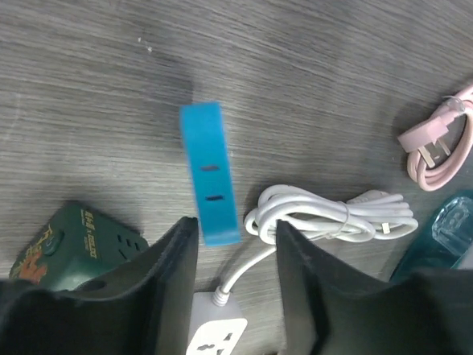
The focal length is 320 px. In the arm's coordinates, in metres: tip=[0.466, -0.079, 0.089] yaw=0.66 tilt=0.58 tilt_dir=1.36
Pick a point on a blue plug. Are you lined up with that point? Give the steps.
Blue plug: at (207, 170)
Spot straight below the gripper: (225, 208)
Error right in the picture ≈ -0.006 m
Error up in the picture ≈ 0.020 m
Picture right, in the arm's axes = (cos(yaw), sin(yaw)) = (cos(0.66), sin(0.66)) = (0.790, 0.613)
Picture up, in the arm's axes = (-sin(yaw), cos(yaw)) = (-0.613, 0.790)
Move = error right × picture right + error up × picture up = -0.006 × (0.790, 0.613) + 0.020 × (-0.613, 0.790) = (-0.017, 0.012) m
New position = tip + move = (0.466, -0.079) + (-0.017, 0.012) = (0.449, -0.067) m
Length of the move = √((-0.017)² + 0.012²) = 0.021 m
Lined up (within 0.02 m)? 0.021 ≥ 0.02, so no
